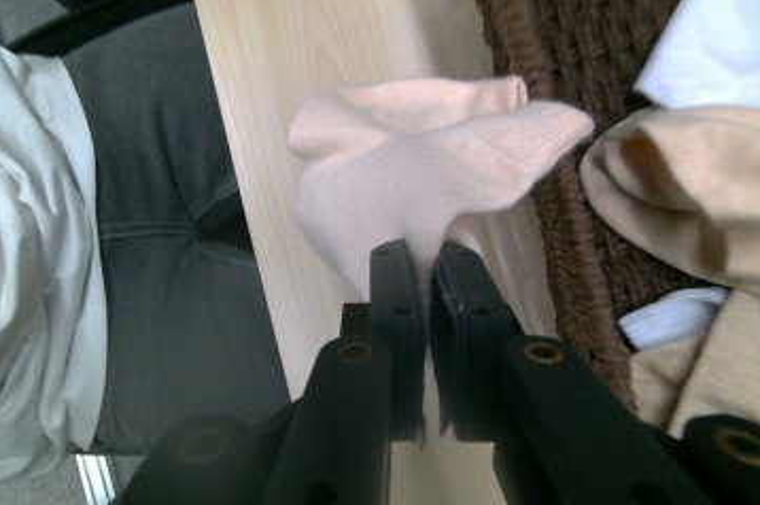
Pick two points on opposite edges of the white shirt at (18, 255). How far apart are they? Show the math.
True size: about 35.0 cm
Endpoints: (18, 58), (18, 474)
Apparent size = 474 - 58 = 416 px
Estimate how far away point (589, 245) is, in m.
0.137
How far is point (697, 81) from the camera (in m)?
0.211
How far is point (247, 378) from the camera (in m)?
0.361
